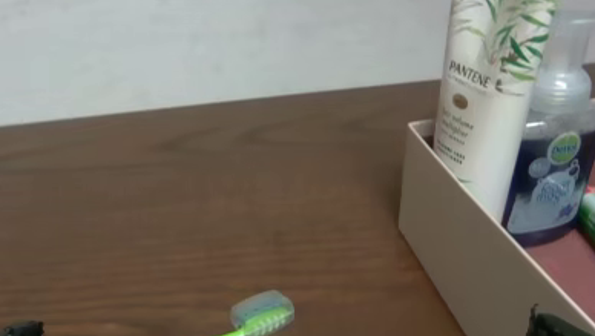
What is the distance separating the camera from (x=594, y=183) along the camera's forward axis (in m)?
0.414

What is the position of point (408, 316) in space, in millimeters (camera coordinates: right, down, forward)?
(71, 95, 321)

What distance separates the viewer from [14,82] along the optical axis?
0.551m

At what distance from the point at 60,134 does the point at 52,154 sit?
46 mm

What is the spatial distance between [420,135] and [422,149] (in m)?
0.021

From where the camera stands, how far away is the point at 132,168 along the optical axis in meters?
0.487

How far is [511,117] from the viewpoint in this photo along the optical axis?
27.8 cm

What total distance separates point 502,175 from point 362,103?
315 mm

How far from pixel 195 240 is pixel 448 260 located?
19.0 centimetres

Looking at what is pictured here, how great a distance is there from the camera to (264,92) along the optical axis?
0.618m

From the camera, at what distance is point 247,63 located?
0.594 m

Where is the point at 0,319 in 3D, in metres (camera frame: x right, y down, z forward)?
(-0.199, 0.102, 0.322)

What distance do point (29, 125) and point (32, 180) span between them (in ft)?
0.450

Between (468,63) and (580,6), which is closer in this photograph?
(468,63)

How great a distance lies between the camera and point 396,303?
13.06 inches

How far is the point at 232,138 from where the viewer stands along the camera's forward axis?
1.749 feet

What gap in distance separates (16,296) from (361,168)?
307 millimetres

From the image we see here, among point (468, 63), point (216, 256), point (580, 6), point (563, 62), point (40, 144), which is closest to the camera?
point (468, 63)

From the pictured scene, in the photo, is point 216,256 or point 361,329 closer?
point 361,329

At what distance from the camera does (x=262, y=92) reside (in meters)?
0.618

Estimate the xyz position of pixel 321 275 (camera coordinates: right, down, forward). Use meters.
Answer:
(0.016, 0.076, 0.355)

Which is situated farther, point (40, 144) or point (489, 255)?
point (40, 144)

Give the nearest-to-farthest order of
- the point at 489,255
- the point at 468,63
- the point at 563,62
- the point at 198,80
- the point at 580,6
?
the point at 489,255, the point at 468,63, the point at 563,62, the point at 198,80, the point at 580,6
